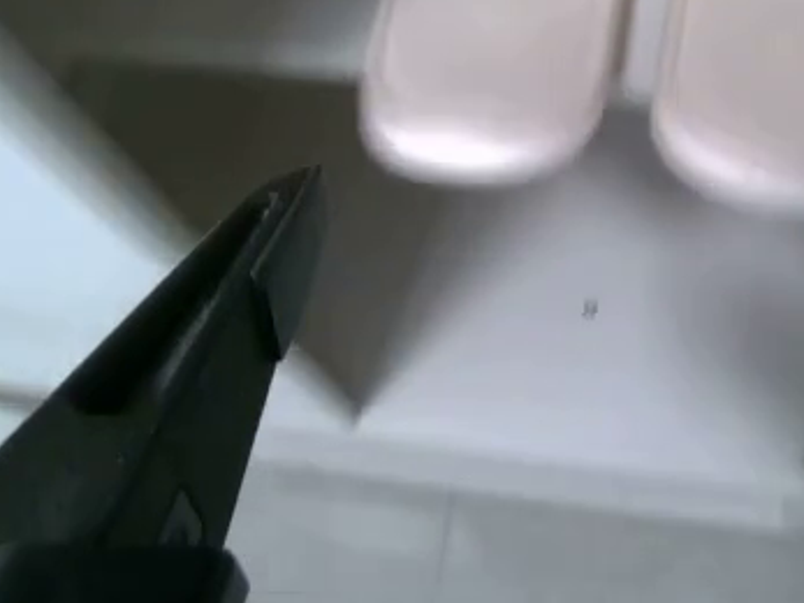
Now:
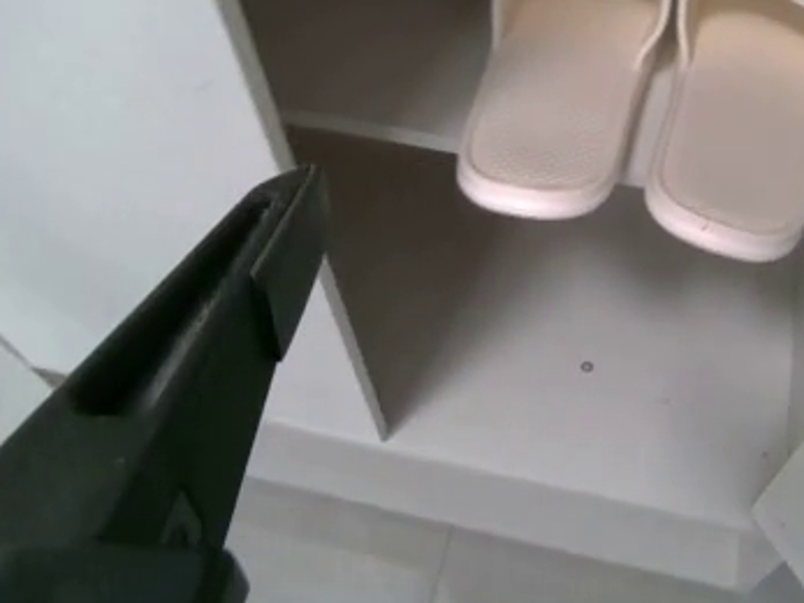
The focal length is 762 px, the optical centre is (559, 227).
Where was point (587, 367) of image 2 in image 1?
[590, 309]
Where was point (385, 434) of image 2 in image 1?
[352, 417]
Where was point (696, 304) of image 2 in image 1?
[718, 220]
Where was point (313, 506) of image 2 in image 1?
[295, 477]
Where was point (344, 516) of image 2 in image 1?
[330, 484]
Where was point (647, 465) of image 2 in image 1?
[673, 427]
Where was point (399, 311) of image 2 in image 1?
[354, 262]
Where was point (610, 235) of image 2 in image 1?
[605, 140]
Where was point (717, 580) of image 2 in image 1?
[757, 518]
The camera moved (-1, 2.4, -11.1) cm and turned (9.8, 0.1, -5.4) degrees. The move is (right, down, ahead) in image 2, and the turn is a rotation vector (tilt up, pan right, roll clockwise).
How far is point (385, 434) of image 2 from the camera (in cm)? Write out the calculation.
Same point in image 1: (352, 417)
Lens distortion: small
Without the rotation = (352, 417) rotated by (-9.8, -0.1, 5.4) degrees = (314, 541)
Parallax in y = 541 - 434 = 107 px
Pixels from centre = 541 - 227 = 314 px
Depth = (focal length · move down - pixels from centre · move ahead) / parallax = (762 · 2.4 - 314 · (-11.1)) / 107 = (1828.8 - (-3485.4)) / 107 = 5314.2 / 107 = 49.7 cm
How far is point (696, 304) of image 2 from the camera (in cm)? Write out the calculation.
Same point in image 1: (718, 220)
Lens distortion: small
Without the rotation = (718, 220) rotated by (-9.8, -0.1, 5.4) degrees = (713, 366)
Parallax in y = 366 - 304 = 62 px
Pixels from centre = 366 - 227 = 139 px
Depth = (focal length · move down - pixels from centre · move ahead) / parallax = (762 · 2.4 - 139 · (-11.1)) / 62 = (1828.8 - (-1542.9)) / 62 = 3371.7 / 62 = 54.4 cm
